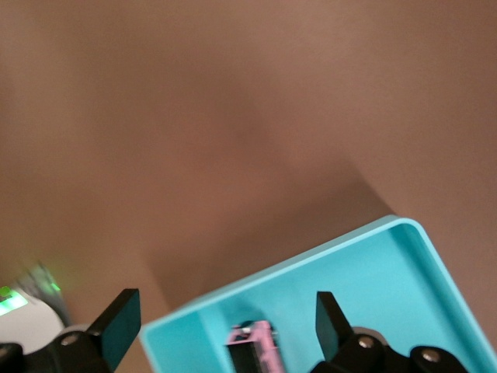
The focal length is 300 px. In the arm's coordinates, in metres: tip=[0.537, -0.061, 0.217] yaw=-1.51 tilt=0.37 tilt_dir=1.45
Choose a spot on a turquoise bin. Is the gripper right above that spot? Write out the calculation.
Turquoise bin: pixel (389, 280)
Where the gripper would land: (305, 226)
Error right in the picture ≈ 0.096 m
Error up in the picture ≈ -0.057 m
Picture right, in the arm's axes = (cos(yaw), sin(yaw)) = (cos(-1.51), sin(-1.51)) = (0.061, -0.998)
Picture up, in the arm's axes = (-sin(yaw), cos(yaw)) = (0.998, 0.061)
Move = error right × picture right + error up × picture up = 0.096 × (0.061, -0.998) + (-0.057) × (0.998, 0.061) = (-0.051, -0.099) m
Target = tip + move = (0.537, -0.061) + (-0.051, -0.099) = (0.486, -0.160) m
Length of the move = √((-0.051)² + (-0.099)²) = 0.111 m
Lined up (within 0.02 m)? 0.111 ≥ 0.02, so no
